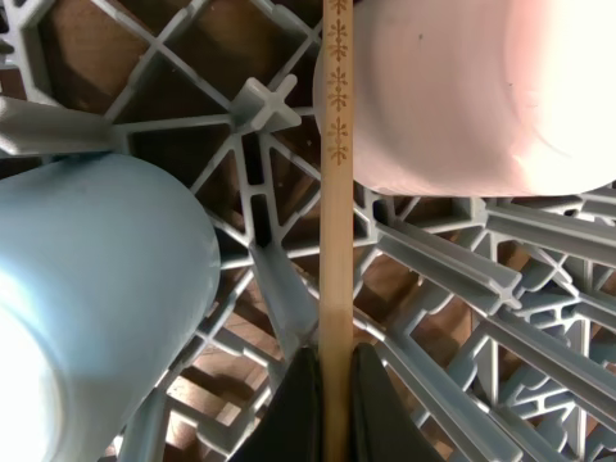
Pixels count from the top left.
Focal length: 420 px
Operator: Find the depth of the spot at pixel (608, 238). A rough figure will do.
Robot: Roughly 13 centimeters
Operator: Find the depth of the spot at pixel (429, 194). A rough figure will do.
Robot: Roughly 13 centimeters
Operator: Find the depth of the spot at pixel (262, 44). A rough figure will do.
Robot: Roughly 16 centimeters
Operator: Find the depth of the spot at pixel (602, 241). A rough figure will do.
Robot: Roughly 13 centimeters
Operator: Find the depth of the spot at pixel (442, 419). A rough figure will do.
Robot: Roughly 14 centimeters
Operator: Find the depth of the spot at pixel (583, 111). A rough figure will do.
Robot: Roughly 8 centimeters
